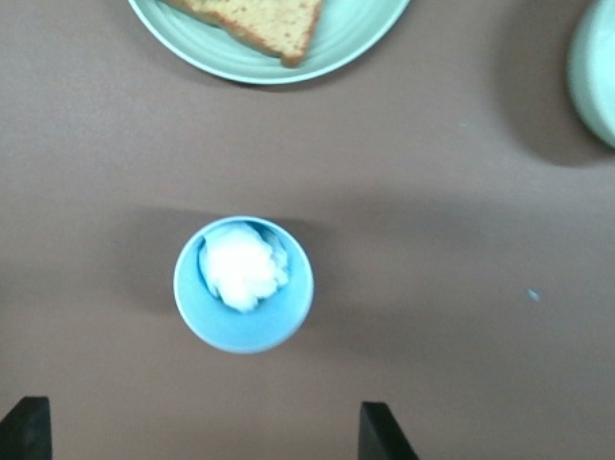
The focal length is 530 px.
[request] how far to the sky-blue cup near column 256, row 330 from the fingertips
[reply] About 15.7 cm.
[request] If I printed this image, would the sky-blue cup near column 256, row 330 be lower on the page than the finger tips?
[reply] No.
